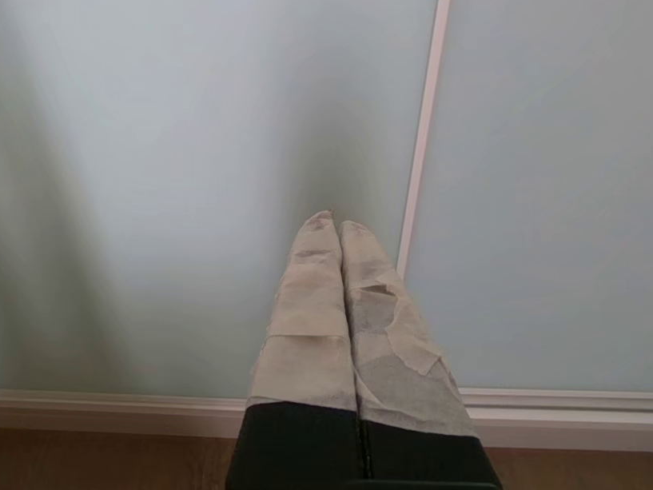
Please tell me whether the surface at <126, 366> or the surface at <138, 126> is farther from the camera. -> surface at <126, 366>
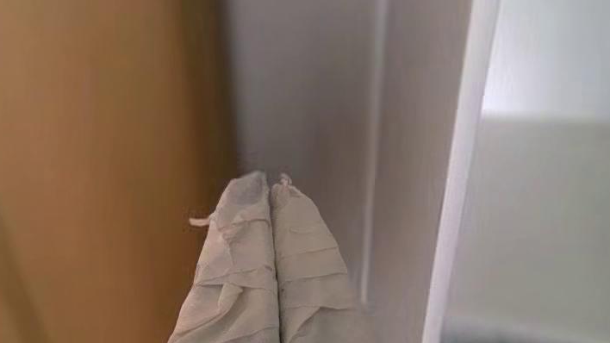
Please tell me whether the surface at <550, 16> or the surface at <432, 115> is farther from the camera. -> surface at <550, 16>
